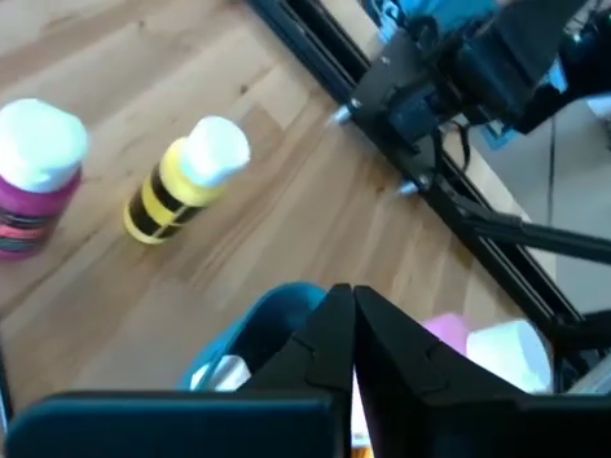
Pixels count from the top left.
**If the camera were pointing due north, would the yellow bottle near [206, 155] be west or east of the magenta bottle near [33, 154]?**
east

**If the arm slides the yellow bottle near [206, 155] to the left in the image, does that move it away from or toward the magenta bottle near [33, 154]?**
toward

